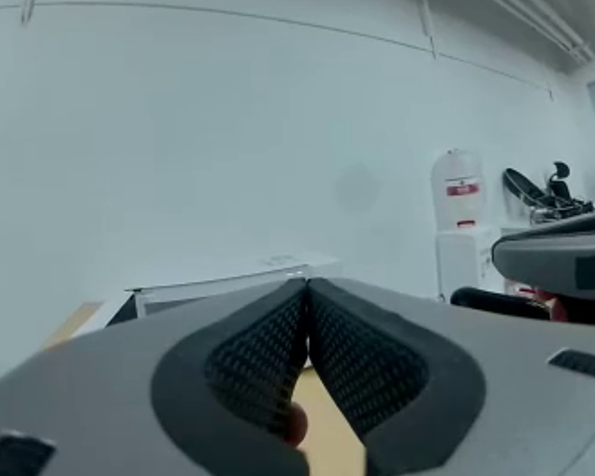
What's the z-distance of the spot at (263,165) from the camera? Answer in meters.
1.183 m
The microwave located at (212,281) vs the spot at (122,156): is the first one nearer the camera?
yes
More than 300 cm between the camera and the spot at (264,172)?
no
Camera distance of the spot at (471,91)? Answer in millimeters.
1736 mm
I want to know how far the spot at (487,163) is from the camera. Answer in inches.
72.4 in
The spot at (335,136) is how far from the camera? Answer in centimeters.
130.5 cm
